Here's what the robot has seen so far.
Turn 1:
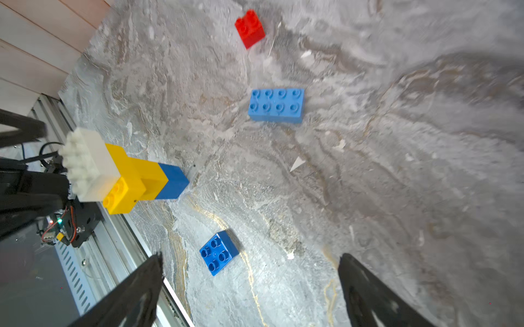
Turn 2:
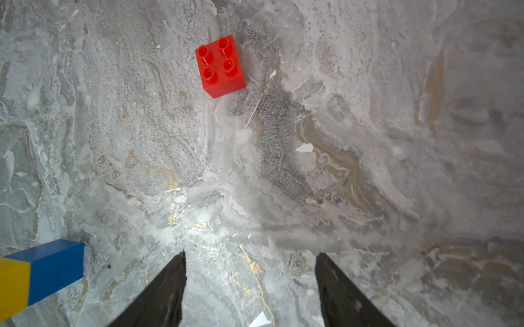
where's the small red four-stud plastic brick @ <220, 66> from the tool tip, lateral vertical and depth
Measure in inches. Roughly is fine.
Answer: 1 inch to the left, then 3 inches up, then 4 inches forward
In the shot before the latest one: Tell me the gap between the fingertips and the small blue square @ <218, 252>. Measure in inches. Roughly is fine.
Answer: 5 inches
